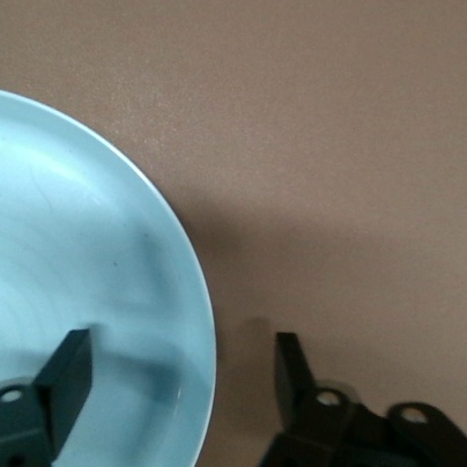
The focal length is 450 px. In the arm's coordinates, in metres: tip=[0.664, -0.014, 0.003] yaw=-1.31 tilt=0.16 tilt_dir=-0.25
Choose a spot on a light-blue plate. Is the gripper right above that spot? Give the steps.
Light-blue plate: pixel (2, 230)
Spot straight below the gripper: (186, 352)
Error right in the image ≈ -0.066 m
Error up in the image ≈ 0.046 m
Image right, in the arm's axes = (cos(yaw), sin(yaw)) = (cos(-1.31), sin(-1.31)) = (0.258, -0.966)
Image up, in the arm's axes = (-sin(yaw), cos(yaw)) = (0.966, 0.258)
Move = error right · image right + error up · image up = -0.066 · (0.258, -0.966) + 0.046 · (0.966, 0.258) = (0.027, 0.076) m
New position = tip + move = (0.664, -0.014) + (0.027, 0.076) = (0.691, 0.062) m
Length of the move = √(0.027² + 0.076²) = 0.081 m
Lined up (within 0.02 m)? 0.081 ≥ 0.02, so no
